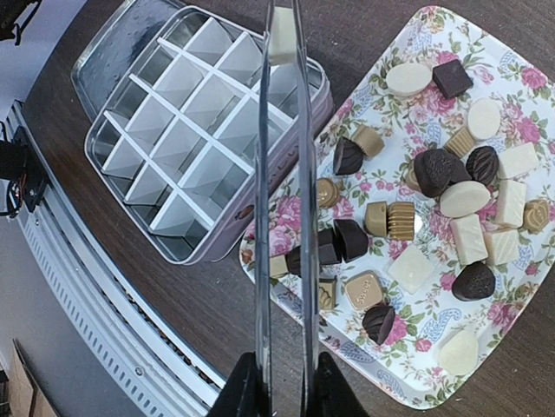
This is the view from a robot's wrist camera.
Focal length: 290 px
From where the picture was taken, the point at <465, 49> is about 0.205 m away.
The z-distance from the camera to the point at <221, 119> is 0.237 m.
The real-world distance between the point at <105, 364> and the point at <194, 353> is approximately 0.146 m.
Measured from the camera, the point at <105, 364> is 0.282 m away.
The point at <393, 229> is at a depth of 0.188 m.
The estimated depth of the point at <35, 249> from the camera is 0.343 m.
